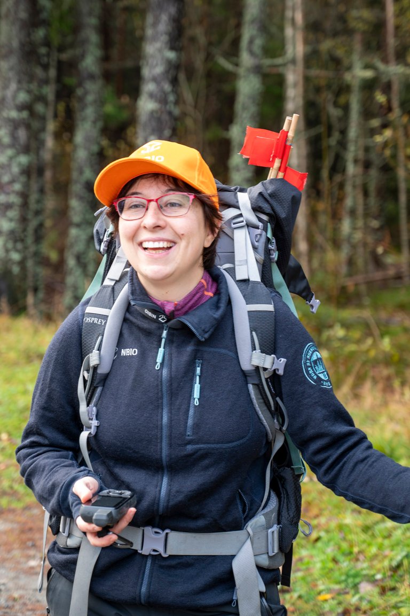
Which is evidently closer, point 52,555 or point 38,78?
point 52,555

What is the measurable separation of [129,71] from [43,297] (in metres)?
7.85

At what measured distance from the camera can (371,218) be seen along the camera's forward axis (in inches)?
728

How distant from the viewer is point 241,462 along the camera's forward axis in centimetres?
209

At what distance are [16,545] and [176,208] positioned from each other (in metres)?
3.31

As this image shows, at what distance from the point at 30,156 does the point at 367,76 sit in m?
8.28

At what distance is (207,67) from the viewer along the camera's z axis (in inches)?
719

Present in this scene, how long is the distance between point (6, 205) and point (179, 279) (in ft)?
29.9

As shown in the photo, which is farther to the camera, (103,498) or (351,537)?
(351,537)

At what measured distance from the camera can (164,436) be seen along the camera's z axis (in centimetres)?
204

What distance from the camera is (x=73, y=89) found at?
16969 mm

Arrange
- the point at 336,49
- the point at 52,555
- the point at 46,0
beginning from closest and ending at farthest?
the point at 52,555
the point at 46,0
the point at 336,49

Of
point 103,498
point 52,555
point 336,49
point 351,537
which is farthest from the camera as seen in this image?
point 336,49

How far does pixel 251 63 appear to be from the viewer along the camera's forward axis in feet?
40.7

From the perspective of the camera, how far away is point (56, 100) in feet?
54.9

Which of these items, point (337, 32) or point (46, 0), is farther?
point (337, 32)

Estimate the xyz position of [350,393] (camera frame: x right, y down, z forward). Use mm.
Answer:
(1839, 1080, 8156)

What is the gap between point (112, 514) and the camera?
178 centimetres

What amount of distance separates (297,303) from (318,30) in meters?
9.24

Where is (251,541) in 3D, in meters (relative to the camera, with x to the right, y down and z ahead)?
(0.15, 0.76, 2.09)

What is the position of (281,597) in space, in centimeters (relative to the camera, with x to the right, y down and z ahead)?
(47, 176, 394)

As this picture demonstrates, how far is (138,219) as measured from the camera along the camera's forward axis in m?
2.18

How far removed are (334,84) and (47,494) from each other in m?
17.2
